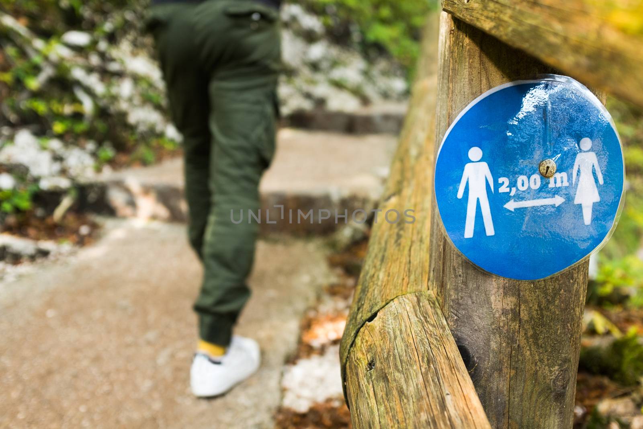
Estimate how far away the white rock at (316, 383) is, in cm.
179.6
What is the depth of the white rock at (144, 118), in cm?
386.5
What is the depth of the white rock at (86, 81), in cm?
357.0
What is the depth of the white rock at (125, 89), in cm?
381.1
